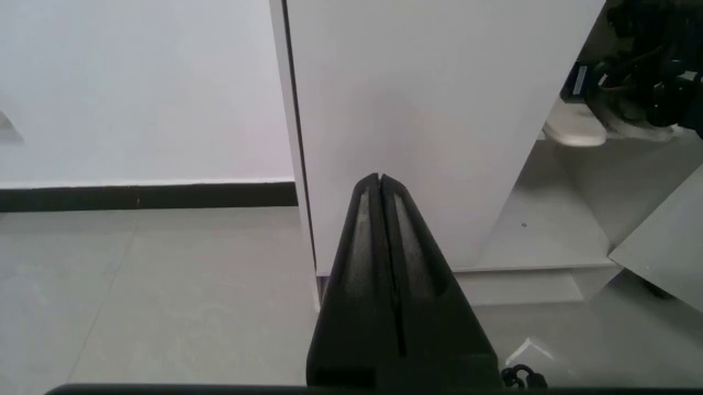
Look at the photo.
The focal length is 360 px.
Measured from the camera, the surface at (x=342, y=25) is 22.3 centimetres away.
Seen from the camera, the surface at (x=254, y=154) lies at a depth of 56.8 centimetres.
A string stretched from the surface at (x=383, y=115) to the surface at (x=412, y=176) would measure 7.1 centimetres.
